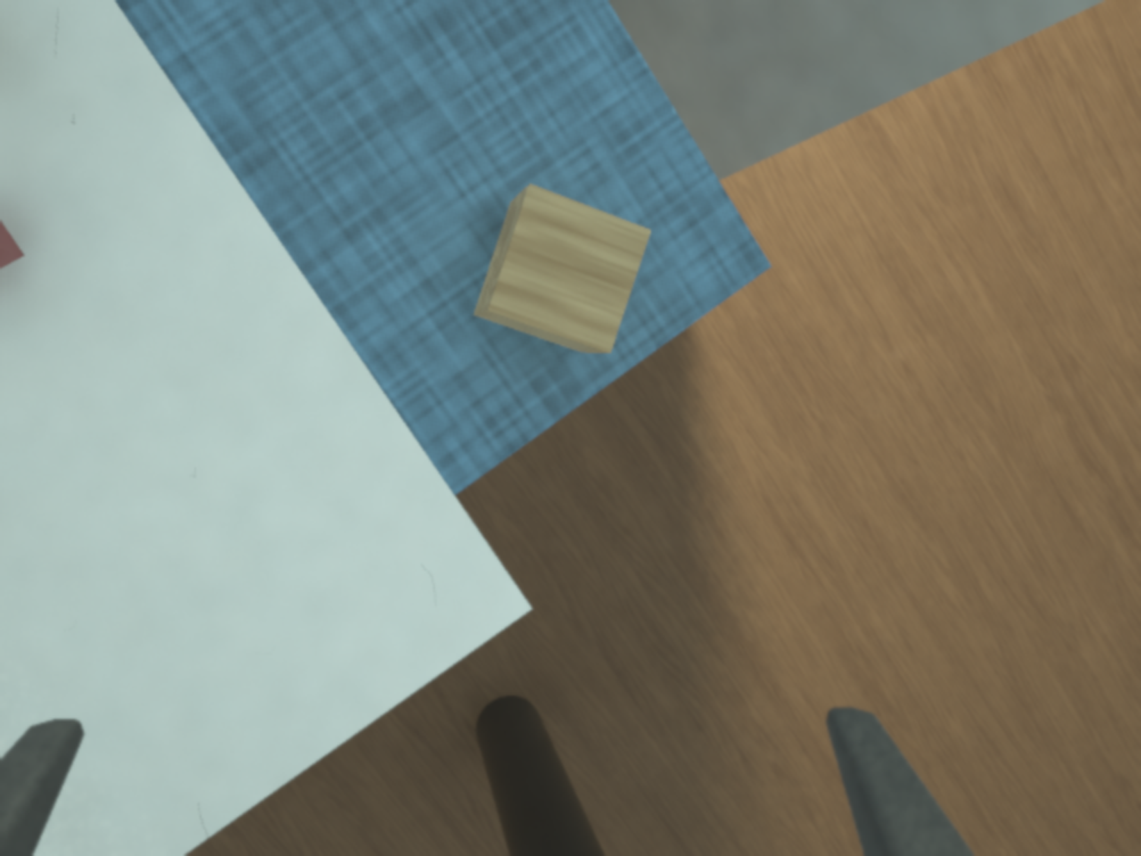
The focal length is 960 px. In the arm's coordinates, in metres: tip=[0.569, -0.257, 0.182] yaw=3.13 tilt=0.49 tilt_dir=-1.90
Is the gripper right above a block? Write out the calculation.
Block: pixel (562, 271)
Going straight down, the gripper lands at: (403, 493)
Error right in the image ≈ 0.048 m
Error up in the image ≈ 0.076 m
Image right, in the arm's axes = (cos(yaw), sin(yaw)) = (cos(3.13), sin(3.13)) = (-1.000, 0.012)
Image up, in the arm's axes = (-sin(yaw), cos(yaw)) = (-0.012, -1.000)
Move = error right · image right + error up · image up = 0.048 · (-1.000, 0.012) + 0.076 · (-0.012, -1.000) = (-0.049, -0.075) m
Target = tip + move = (0.569, -0.257) + (-0.049, -0.075) = (0.520, -0.332) m
Length of the move = √((-0.049)² + (-0.075)²) = 0.090 m
Lined up (within 0.02 m)? 0.090 ≥ 0.02, so no
